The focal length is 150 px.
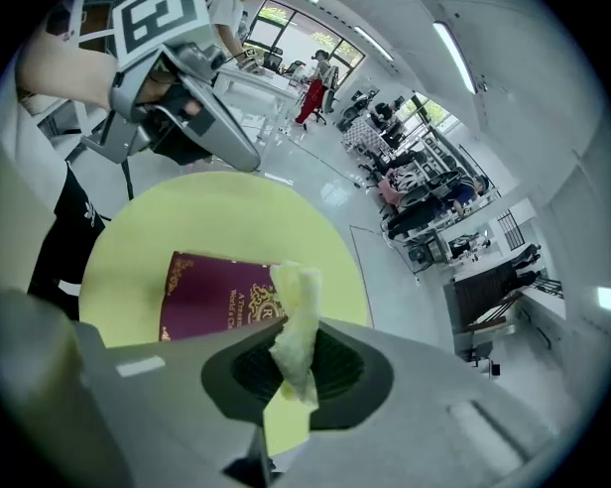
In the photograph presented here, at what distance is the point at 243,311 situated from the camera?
18.6cm

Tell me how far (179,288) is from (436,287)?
3.69 metres

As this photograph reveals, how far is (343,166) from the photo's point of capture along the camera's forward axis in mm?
2551

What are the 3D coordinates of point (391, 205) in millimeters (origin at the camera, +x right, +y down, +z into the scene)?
(1830, -810, 2891)

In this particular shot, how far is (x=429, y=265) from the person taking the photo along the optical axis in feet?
7.53

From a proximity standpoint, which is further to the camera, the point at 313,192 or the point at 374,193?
the point at 374,193

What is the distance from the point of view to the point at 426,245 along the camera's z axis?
2.38m

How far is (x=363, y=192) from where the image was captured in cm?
245.7

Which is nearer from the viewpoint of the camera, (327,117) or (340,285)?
(340,285)

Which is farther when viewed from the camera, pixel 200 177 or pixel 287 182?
pixel 287 182

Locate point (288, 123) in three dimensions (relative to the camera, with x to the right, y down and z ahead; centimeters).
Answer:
(-31.0, -223.9, 231.4)

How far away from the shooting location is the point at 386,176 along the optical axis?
236.1 centimetres

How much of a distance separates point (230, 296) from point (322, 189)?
1.84 m

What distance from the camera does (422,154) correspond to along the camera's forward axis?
233.7cm

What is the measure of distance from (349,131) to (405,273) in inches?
128.94

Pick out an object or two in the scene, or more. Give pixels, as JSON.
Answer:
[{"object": "crumpled pale yellow cloth", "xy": [296, 291]}]

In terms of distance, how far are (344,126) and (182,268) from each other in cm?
522.9

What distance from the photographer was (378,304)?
1.49 meters
